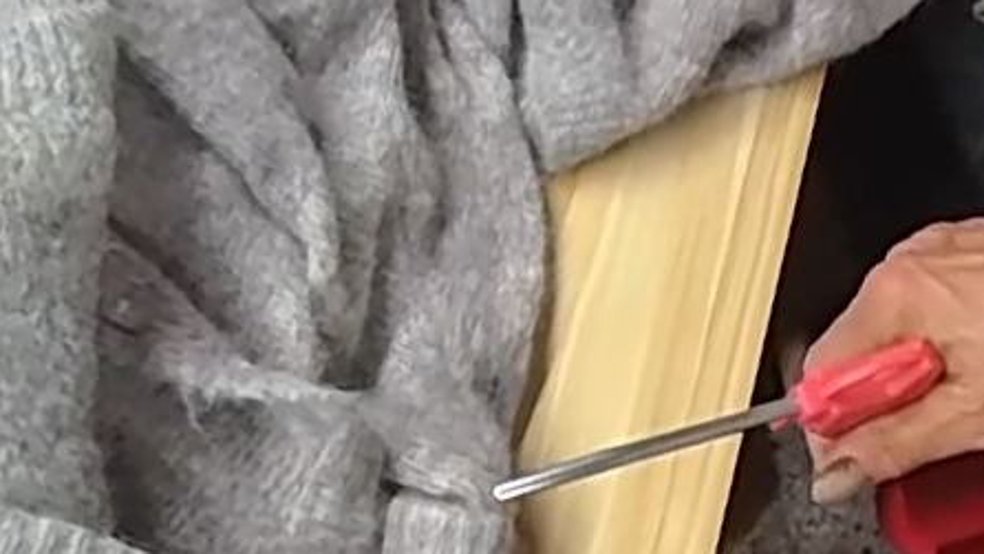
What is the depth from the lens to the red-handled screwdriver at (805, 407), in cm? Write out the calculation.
Edges: (500, 503), (936, 350)
Actual span across the line of sight ≈ 14.8 cm
Span in pixels = √((936 - 500)² + (503 - 350)²) = 462 px
Focal length ≈ 1240 px
Depth = focal length · actual span / span in pixels = 1240 · 14.8 / 462 = 39.7 cm
